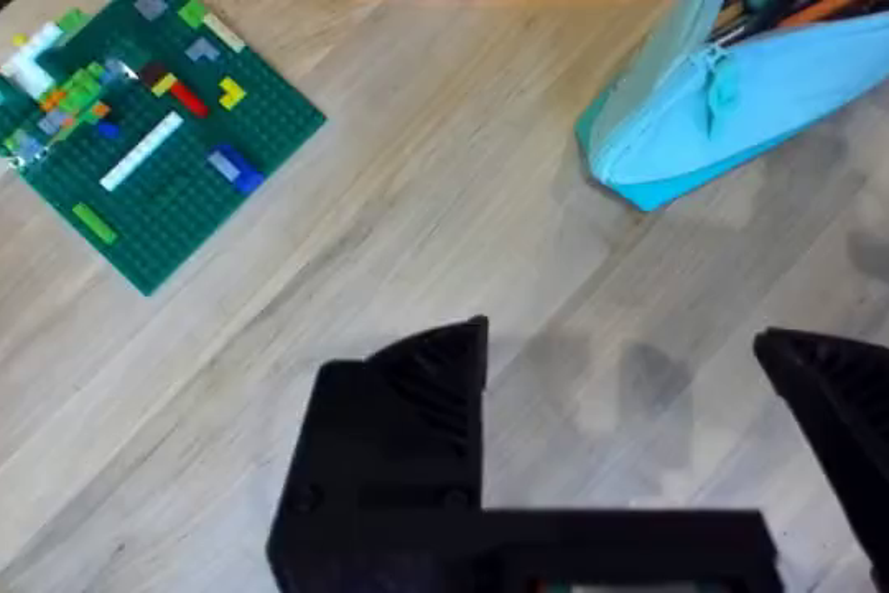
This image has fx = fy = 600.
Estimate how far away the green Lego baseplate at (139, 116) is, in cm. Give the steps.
Real span ≈ 15.8 cm
Opposite edges: (52, 204), (227, 30)
Span in pixels = √((227 − 52)² + (204 − 30)²) = 247 px
Distance from the camera = focal length × real span ÷ span in pixels = 600 × 15.8 ÷ 247 = 38.4 cm
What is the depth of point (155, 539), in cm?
35.6
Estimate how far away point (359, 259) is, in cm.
38.3
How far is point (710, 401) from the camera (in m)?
0.37
